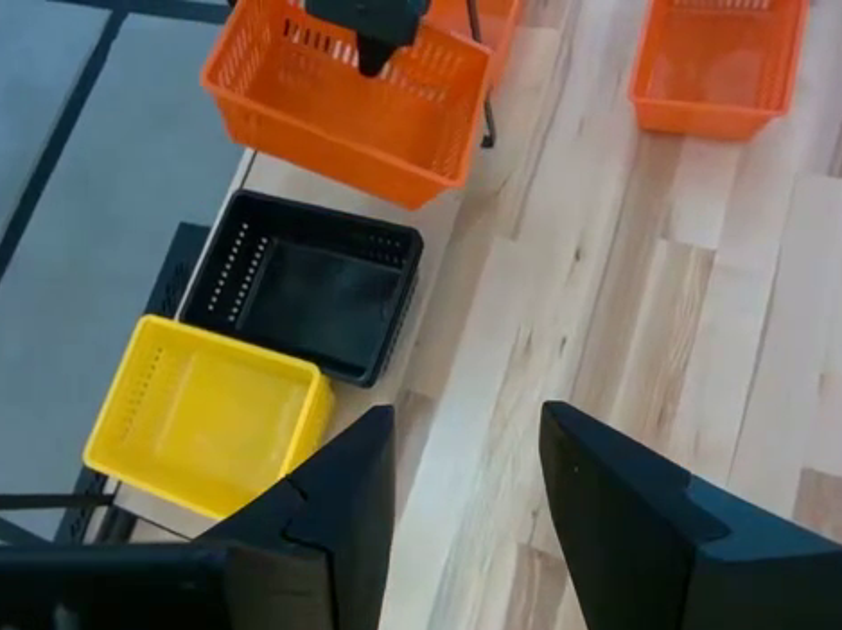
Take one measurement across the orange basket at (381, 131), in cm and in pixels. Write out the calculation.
Real size ≈ 16.2 cm
Edge pixels: (219, 40), (475, 138)
Apparent size = √((475 - 219)² + (138 - 40)²) = 274 px
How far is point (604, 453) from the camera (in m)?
0.082
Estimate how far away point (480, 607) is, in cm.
42.9
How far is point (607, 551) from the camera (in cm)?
7.8
